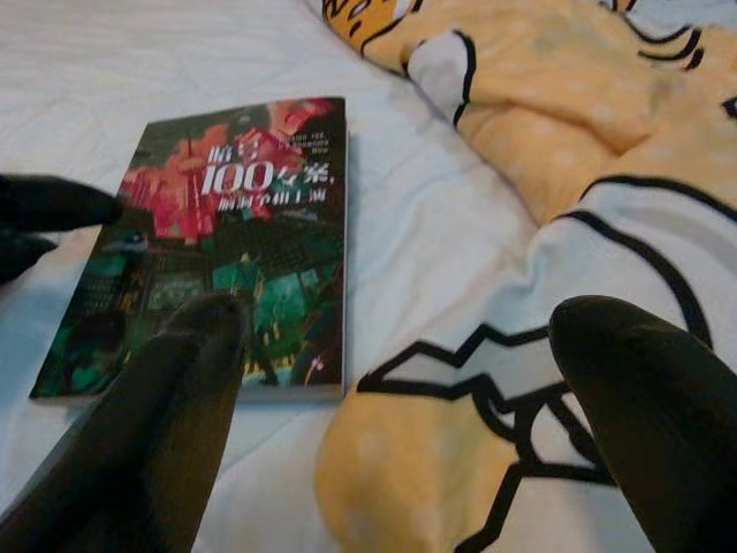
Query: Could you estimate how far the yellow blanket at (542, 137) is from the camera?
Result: Approximately 25.6 centimeters
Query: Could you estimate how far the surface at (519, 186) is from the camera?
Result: Approximately 26.0 centimeters
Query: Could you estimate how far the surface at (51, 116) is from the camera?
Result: Approximately 36.7 centimeters
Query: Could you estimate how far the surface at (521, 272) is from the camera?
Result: Approximately 19.5 centimeters
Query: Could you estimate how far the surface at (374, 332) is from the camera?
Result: Approximately 21.1 centimeters
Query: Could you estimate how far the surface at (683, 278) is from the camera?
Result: Approximately 16.8 centimeters
